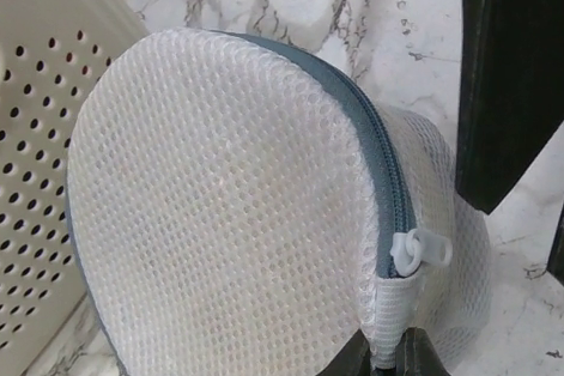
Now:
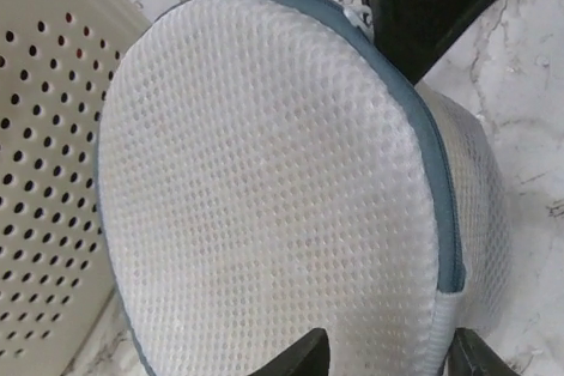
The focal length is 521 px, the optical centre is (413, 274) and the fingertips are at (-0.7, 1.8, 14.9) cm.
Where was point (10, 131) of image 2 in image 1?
[4, 143]
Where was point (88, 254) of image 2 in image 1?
[60, 267]
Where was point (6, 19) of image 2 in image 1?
[18, 35]
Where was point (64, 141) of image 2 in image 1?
[55, 155]
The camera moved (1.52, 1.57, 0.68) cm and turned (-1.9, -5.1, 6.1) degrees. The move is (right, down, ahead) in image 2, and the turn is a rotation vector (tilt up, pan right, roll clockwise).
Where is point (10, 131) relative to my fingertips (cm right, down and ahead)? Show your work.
Match in image 1: (4, 143)
Lens distortion: small
Corrected for the turn = (4, 143) rotated by (1.9, 5.1, -6.1) degrees = (60, 173)
Parallax in x = 60 - 10 = 50 px
Pixels from centre = 60 - 413 = -353 px
Depth = (focal length * move right - pixels from centre * move ahead) / parallax = (521 * 1.52 - (-353) * 0.68) / 50 = (791.92 - (-240.04)) / 50 = 1031.96 / 50 = 20.6 cm
Right of the camera ~ -16.2 cm
Down from the camera ~ -5.8 cm
From the fingertips = (right, down, depth) - fingertips = (-16.2, -5.8, 20.6) - (-0.7, 1.8, 14.9) = (-15.5, -7.6, 5.7) cm
Would the fingertips close on that exact spot? no
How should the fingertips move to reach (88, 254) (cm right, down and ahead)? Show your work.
Match in image 1: (60, 267)
Lens distortion: small
Corrected for the turn = (60, 267) rotated by (1.9, 5.1, -6.1) degrees = (124, 284)
Parallax in x = 124 - 88 = 36 px
Pixels from centre = 124 - 413 = -289 px
Depth = (focal length * move right - pixels from centre * move ahead) / parallax = (521 * 1.52 - (-289) * 0.68) / 36 = (791.92 - (-196.52)) / 36 = 988.44 / 36 = 27.5 cm
Right of the camera ~ -17.4 cm
Down from the camera ~ -1.1 cm
From the fingertips = (right, down, depth) - fingertips = (-17.4, -1.1, 27.5) - (-0.7, 1.8, 14.9) = (-16.7, -2.9, 12.6) cm
Would the fingertips close on that exact spot? no
